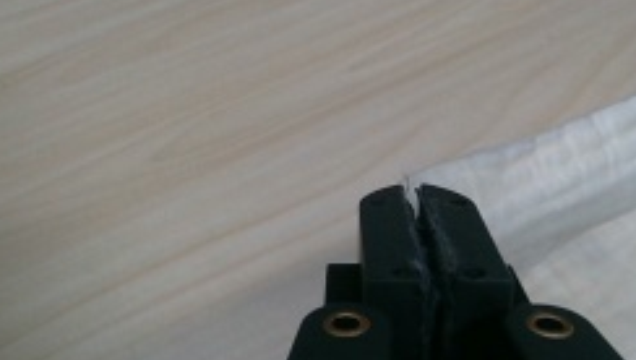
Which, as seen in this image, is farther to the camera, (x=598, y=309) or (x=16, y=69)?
(x=16, y=69)

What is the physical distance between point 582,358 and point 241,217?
6.97 inches

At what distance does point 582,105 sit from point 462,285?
0.702ft

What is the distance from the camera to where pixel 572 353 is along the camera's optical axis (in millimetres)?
64

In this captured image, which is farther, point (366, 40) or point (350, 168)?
point (366, 40)

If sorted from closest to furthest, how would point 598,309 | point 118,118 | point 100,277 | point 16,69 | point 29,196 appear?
1. point 598,309
2. point 100,277
3. point 29,196
4. point 118,118
5. point 16,69

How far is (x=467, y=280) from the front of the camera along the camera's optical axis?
0.076 metres

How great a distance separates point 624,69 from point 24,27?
30.6 centimetres

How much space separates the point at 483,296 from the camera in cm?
7.6

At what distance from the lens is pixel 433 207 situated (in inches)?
3.96

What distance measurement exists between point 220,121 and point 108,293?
9.0 cm

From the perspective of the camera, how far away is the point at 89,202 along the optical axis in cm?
23.8

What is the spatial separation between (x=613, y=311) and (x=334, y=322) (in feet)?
0.533

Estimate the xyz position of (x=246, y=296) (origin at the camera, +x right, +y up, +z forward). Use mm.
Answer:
(-26, -43, 208)

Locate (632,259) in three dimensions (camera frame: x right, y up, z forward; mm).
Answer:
(121, -31, 207)

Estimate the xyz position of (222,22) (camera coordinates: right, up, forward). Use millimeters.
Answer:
(-49, 82, 304)

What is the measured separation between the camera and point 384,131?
0.829 ft

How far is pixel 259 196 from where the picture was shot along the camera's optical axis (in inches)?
9.23

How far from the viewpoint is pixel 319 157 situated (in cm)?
24.5

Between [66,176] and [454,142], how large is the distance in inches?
6.55

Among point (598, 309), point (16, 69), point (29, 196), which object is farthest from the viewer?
point (16, 69)

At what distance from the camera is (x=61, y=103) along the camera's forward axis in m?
0.273

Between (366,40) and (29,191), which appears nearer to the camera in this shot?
(29,191)
